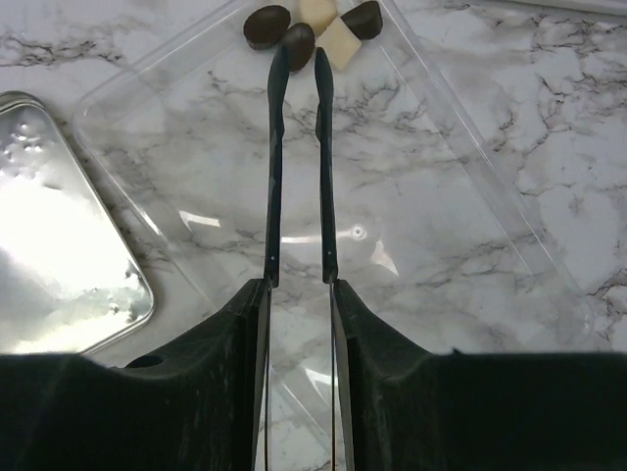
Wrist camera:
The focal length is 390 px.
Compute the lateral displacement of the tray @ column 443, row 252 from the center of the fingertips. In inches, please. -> right: 4.4 inches
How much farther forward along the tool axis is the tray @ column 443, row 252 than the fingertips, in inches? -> ~4.5 inches
